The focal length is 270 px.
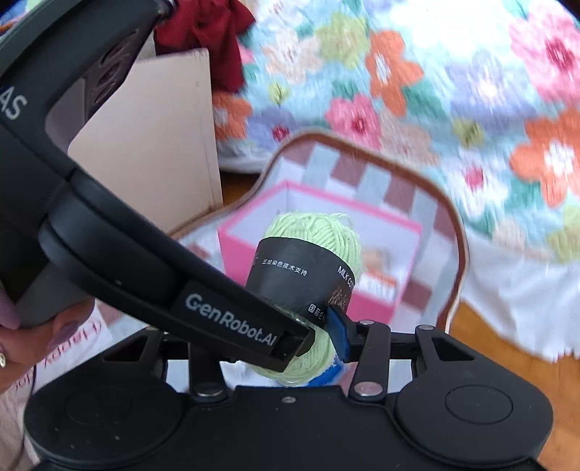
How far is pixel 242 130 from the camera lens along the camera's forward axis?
632 mm

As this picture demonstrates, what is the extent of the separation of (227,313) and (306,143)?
2.050 feet

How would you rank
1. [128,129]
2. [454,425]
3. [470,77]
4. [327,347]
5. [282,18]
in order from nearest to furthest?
[454,425], [327,347], [470,77], [128,129], [282,18]

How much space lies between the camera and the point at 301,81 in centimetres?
54.0

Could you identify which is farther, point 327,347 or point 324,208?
point 324,208

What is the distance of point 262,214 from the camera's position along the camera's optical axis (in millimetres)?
512

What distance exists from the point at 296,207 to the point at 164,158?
298 mm

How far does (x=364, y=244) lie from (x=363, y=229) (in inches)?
1.37

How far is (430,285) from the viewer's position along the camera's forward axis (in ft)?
1.54

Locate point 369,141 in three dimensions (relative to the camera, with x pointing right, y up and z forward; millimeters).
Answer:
(190, 251, 568)

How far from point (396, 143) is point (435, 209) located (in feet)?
0.51

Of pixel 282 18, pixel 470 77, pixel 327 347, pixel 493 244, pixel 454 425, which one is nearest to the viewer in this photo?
pixel 454 425

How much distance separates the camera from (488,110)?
10.84 inches

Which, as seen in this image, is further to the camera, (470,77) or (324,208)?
(324,208)

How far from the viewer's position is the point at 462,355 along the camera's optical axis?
0.07 metres

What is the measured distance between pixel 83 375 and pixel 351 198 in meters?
0.60

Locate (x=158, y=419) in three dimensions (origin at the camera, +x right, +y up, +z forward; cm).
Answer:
(-2.7, -3.6, 4.4)

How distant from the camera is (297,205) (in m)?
0.56

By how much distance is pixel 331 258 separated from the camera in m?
0.15

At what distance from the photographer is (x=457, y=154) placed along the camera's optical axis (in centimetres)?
39.6

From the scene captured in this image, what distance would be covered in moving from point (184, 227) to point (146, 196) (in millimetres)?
130

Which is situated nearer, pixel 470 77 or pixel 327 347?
pixel 327 347

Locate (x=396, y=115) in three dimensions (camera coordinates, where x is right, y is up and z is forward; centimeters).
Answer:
(20.5, 25.6, 43.5)
